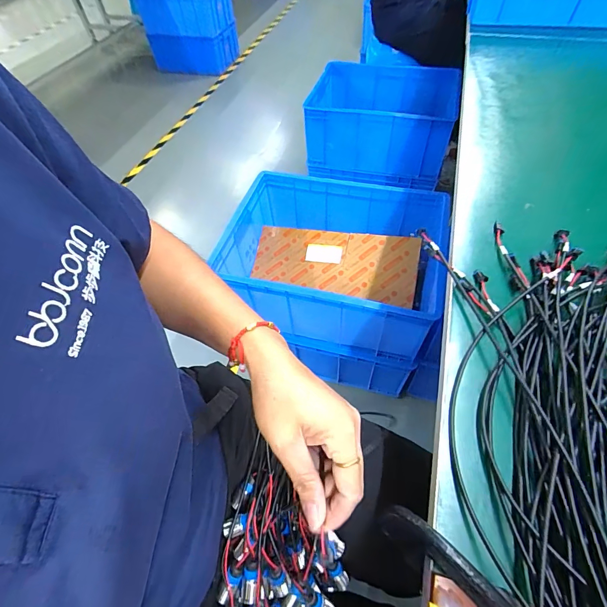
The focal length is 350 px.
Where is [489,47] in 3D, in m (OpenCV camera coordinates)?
(0.398, -0.547, 0.743)

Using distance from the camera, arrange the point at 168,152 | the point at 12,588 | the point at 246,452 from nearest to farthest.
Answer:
the point at 12,588 → the point at 246,452 → the point at 168,152

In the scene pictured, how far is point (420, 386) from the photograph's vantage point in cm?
105.3

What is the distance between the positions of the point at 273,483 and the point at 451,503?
0.589ft

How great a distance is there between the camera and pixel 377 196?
3.130 feet

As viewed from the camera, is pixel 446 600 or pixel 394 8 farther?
pixel 394 8

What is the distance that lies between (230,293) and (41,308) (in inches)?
7.44

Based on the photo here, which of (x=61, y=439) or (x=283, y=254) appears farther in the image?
(x=283, y=254)

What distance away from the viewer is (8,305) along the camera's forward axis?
158 millimetres

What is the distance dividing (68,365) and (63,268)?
0.167 ft

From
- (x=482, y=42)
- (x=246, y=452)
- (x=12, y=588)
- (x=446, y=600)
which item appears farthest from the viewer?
(x=482, y=42)

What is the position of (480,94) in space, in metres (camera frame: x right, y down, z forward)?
(0.317, -0.374, 0.623)

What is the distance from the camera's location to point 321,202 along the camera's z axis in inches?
40.47

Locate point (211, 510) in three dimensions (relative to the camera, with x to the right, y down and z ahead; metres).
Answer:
(-0.091, 0.206, 0.345)

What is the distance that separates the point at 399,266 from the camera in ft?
2.977

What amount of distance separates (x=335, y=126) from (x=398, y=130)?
8.80 inches

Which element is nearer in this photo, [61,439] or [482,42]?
[61,439]

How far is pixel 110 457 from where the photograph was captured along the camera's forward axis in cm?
17.7

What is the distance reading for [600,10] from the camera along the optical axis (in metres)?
0.742

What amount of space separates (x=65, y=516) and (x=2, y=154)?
0.580 feet

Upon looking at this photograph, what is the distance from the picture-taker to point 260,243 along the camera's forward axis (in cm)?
104.6

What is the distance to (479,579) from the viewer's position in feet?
0.678

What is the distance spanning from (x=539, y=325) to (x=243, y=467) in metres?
0.341
